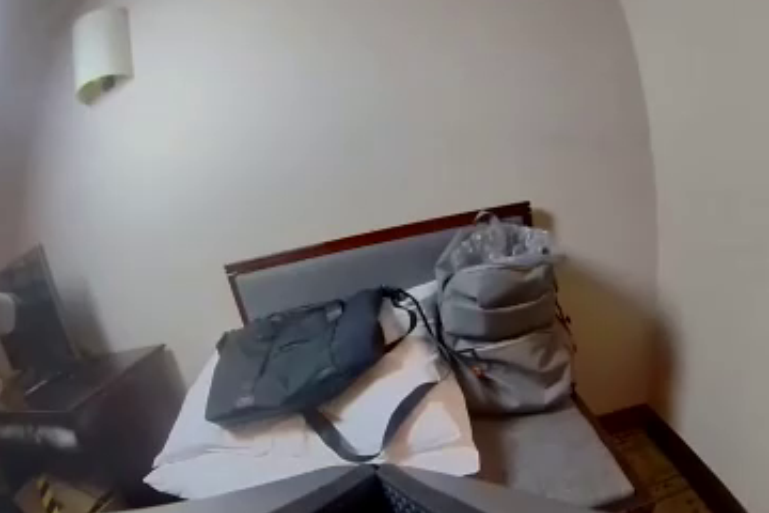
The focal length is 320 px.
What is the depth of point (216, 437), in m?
0.685
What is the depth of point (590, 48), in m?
0.669
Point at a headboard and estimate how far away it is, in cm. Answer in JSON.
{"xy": [400, 257], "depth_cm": 85.9}
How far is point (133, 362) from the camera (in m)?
0.948
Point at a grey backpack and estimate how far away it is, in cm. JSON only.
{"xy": [505, 336], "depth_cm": 61.5}
